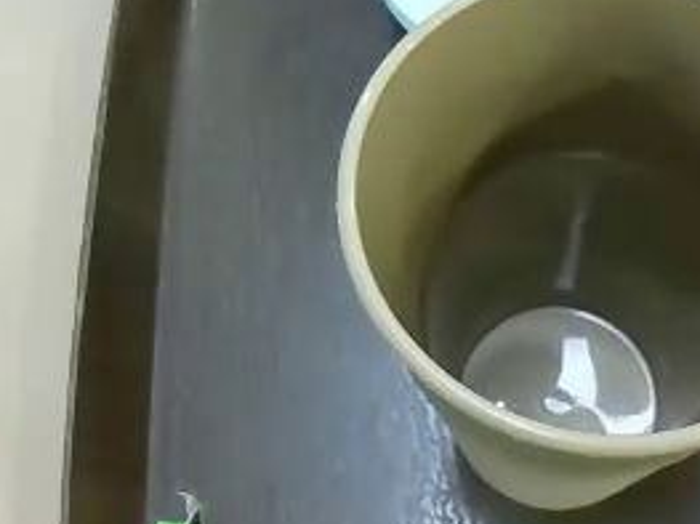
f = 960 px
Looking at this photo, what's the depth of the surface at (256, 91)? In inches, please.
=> 14.0 in
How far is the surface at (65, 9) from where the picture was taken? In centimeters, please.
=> 39.5 cm
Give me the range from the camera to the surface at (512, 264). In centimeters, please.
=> 26.6 cm
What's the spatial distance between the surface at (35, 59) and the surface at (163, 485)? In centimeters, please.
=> 19.1 cm
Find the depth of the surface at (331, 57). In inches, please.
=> 14.0 in
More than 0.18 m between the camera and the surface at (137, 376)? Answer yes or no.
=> yes
